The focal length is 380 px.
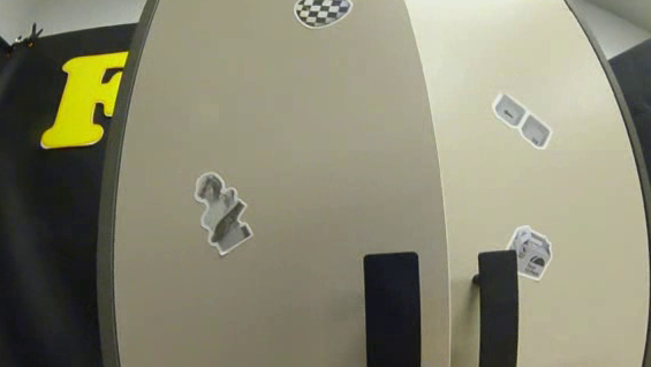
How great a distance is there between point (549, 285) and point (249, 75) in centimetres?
30.5

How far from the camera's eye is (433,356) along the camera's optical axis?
186mm

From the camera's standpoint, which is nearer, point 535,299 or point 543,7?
point 535,299

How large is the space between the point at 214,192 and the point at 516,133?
0.257 m

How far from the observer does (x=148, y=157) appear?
0.266 meters

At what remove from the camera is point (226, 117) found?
0.260 metres

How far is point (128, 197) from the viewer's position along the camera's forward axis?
0.260 metres

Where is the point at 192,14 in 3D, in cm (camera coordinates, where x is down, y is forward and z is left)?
(-19.0, 30.7, 12.4)

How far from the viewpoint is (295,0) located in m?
0.282

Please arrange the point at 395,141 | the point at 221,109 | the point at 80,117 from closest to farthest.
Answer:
the point at 395,141
the point at 221,109
the point at 80,117

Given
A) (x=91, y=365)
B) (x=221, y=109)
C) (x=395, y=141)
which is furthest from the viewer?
(x=91, y=365)

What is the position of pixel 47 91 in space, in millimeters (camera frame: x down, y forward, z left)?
(-308, 763, 739)

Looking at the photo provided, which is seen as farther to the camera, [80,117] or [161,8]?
[80,117]

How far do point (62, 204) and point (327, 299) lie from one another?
790 mm

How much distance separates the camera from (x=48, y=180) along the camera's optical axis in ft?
2.315

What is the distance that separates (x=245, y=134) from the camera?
0.253m

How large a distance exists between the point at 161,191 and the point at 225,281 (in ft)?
0.301

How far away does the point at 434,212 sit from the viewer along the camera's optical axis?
0.210 meters

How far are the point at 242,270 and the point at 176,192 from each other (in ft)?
0.272

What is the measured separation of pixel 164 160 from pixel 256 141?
0.077 meters

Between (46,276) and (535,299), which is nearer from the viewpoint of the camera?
(535,299)

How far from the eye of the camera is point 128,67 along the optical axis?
30.9 cm

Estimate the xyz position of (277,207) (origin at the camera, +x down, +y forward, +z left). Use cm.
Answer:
(1.7, 23.3, 3.1)
